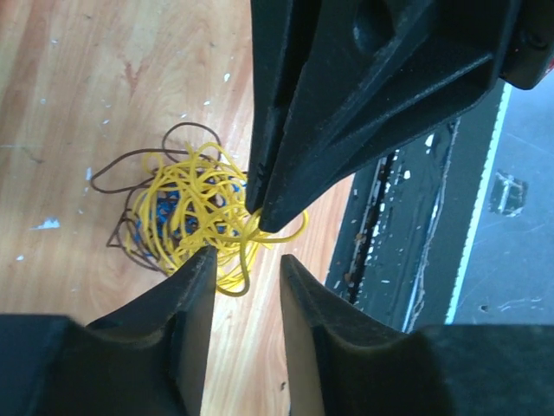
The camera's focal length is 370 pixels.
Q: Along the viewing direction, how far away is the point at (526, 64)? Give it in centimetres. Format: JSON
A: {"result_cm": 9.6}
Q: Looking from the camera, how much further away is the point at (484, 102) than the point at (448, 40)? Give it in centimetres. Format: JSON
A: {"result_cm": 31.2}
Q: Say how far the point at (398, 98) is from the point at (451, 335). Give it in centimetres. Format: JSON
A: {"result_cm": 7.6}
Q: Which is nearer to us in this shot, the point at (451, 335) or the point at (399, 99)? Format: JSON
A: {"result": "point at (451, 335)"}
